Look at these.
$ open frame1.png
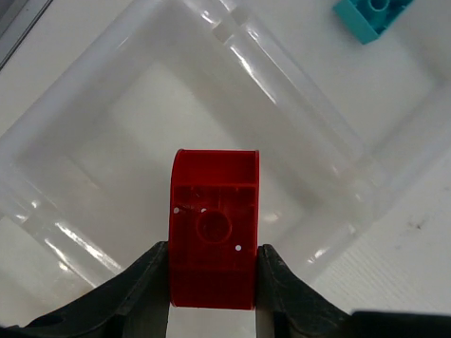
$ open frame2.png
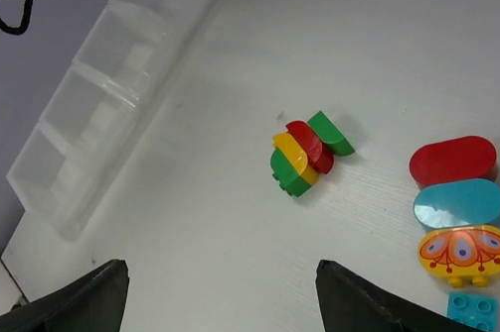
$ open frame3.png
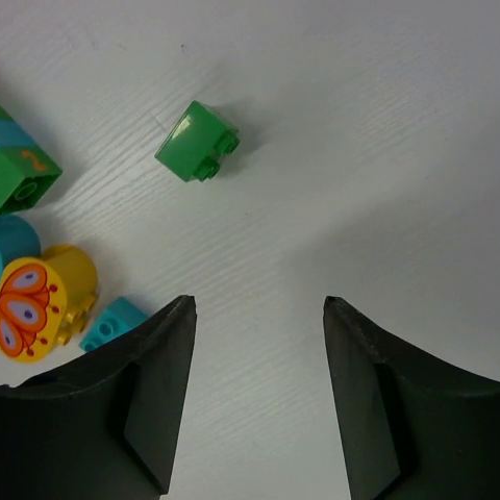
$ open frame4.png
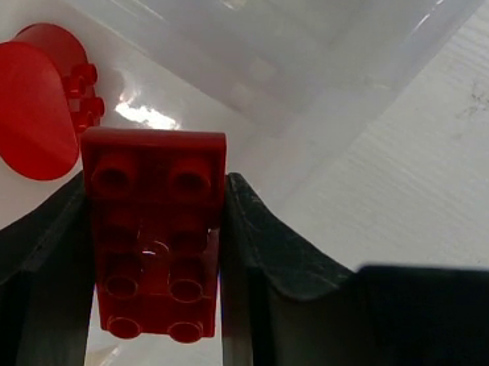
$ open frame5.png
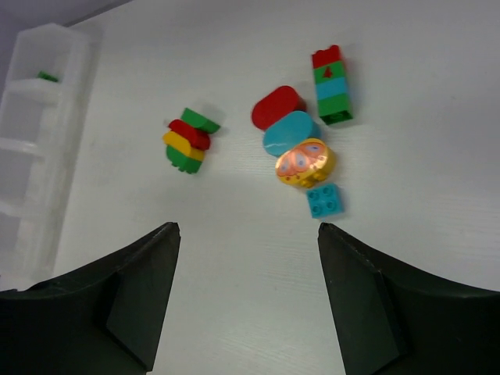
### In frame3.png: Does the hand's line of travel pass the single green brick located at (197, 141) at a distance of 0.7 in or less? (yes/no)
No

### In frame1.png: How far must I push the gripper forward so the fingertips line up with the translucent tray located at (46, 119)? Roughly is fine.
Looks like 2 in.

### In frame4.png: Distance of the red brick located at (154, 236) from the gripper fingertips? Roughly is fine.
Approximately 1 in.

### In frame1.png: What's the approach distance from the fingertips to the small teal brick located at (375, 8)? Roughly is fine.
6 in from the fingertips.

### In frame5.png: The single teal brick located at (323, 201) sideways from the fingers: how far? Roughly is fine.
3 in to the right, roughly.

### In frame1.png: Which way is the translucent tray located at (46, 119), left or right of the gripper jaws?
I'd say left.

